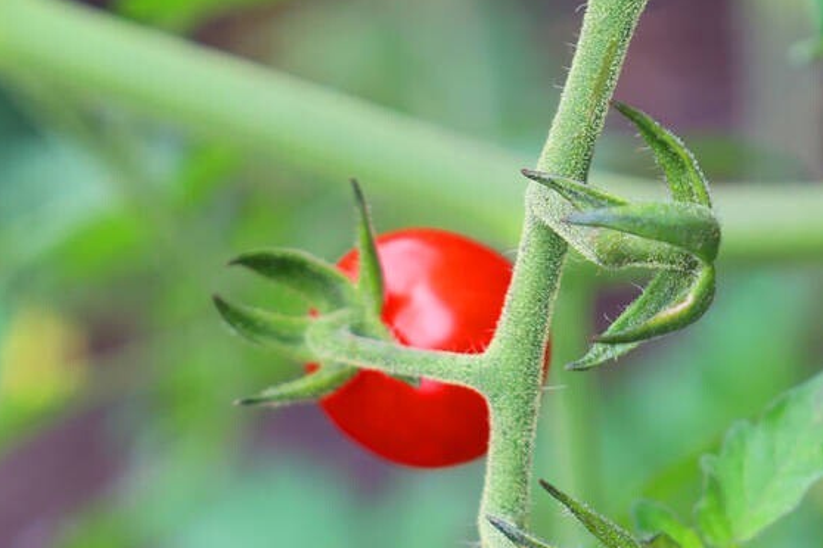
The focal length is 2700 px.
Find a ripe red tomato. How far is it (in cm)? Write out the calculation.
Location: (426, 317)
Edges: (406, 461), (447, 234)
Size in the image = √((447 − 406)² + (461 − 234)²) = 231 px
Real size ≈ 2.7 cm
Depth = focal length × real size / size in the image = 2700 × 2.7 / 231 = 31.6 cm
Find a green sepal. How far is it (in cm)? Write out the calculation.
Location: (645, 243)
Edges: (645, 114), (648, 341)
Size in the image = √((648 − 645)² + (341 − 114)²) = 227 px
Real size ≈ 2.2 cm
Depth = focal length × real size / size in the image = 2700 × 2.2 / 227 = 26.2 cm
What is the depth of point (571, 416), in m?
0.41
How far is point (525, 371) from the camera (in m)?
0.27
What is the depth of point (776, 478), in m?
0.31
